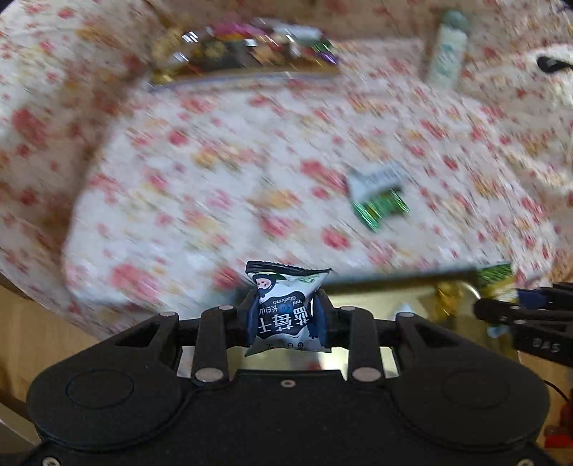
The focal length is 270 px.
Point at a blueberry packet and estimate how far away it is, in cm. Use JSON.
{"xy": [283, 322], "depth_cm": 12.9}
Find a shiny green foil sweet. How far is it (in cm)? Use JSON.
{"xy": [389, 204], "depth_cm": 26.7}
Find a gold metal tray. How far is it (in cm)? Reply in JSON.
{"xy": [380, 298], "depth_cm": 25.6}
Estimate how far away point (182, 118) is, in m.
0.32
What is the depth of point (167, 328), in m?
0.08
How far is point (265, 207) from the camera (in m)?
0.27
